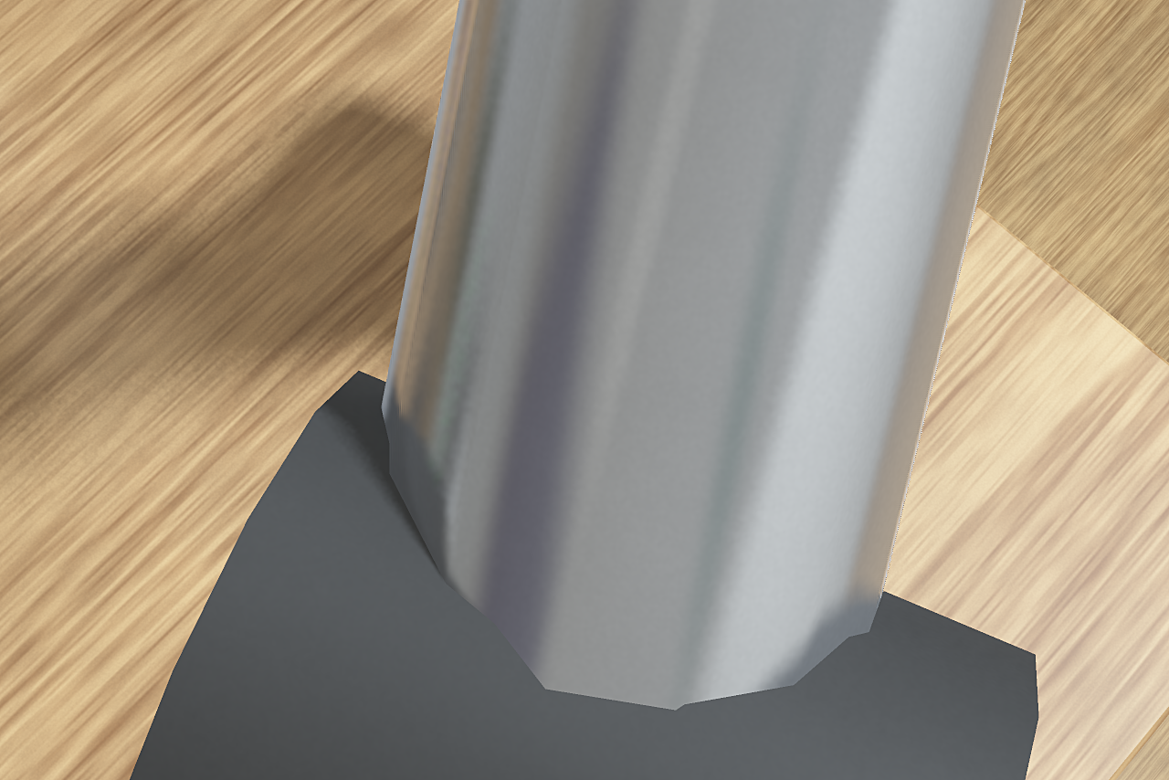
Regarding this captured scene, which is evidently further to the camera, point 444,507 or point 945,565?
point 945,565

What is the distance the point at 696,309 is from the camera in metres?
0.220

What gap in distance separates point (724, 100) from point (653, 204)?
0.041ft

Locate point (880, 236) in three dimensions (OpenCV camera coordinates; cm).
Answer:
(3.0, -1.6, 22.4)

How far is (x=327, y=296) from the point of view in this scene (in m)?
0.761

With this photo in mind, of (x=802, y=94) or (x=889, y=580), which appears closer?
(x=802, y=94)

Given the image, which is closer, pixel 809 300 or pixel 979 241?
pixel 809 300

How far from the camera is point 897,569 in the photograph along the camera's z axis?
743 millimetres

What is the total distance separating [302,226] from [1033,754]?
0.309 meters

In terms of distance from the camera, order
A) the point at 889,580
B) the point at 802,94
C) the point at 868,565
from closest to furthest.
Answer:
the point at 802,94 → the point at 868,565 → the point at 889,580

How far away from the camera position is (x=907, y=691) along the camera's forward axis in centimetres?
23.7

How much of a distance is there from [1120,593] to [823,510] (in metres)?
0.543

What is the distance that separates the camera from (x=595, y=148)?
0.723 ft

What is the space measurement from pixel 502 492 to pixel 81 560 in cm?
52.1

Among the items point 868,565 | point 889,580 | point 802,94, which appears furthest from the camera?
point 889,580

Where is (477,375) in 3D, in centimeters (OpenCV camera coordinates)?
(-1.1, -0.1, 22.9)

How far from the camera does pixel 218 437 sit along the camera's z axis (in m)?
0.740

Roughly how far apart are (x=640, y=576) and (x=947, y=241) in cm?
4.9

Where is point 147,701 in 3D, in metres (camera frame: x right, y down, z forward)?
(-0.142, 0.101, 0.709)

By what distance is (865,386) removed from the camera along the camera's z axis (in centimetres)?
22.8

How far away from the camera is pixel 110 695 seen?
2.325 ft

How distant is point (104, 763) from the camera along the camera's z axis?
2.300 feet

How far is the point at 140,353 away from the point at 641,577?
0.547 metres
